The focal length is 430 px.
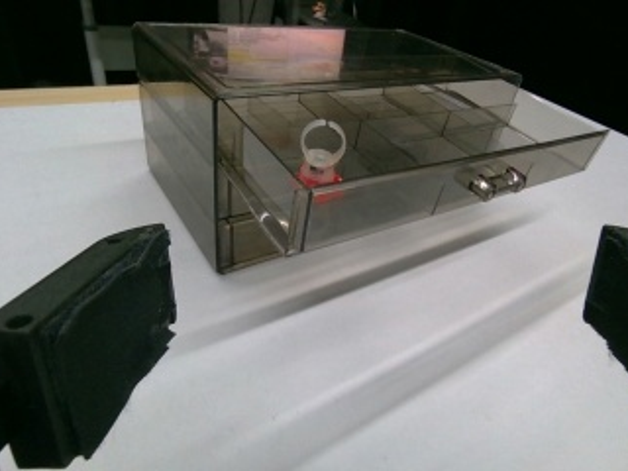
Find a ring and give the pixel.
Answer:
(320, 156)

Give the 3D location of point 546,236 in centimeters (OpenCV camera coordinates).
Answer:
(18.6, 0.1, 32.5)

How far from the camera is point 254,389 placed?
193 millimetres

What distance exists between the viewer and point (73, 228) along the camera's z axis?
0.877ft

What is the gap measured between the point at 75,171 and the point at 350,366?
0.243 meters

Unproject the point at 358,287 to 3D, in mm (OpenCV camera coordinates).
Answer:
(27, 31, 253)

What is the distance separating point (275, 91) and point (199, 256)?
109 millimetres

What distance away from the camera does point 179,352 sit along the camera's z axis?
0.204m

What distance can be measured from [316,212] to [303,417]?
91 millimetres

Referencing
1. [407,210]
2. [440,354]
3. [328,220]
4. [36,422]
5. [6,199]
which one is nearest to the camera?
[36,422]

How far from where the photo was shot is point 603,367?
223 millimetres

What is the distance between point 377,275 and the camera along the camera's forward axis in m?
0.264

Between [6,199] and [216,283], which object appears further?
[6,199]

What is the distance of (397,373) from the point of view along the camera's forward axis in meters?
0.207

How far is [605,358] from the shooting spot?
0.229 meters

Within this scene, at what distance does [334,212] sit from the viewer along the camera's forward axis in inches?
6.32

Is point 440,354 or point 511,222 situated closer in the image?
point 440,354

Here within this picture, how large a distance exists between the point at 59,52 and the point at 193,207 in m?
1.742
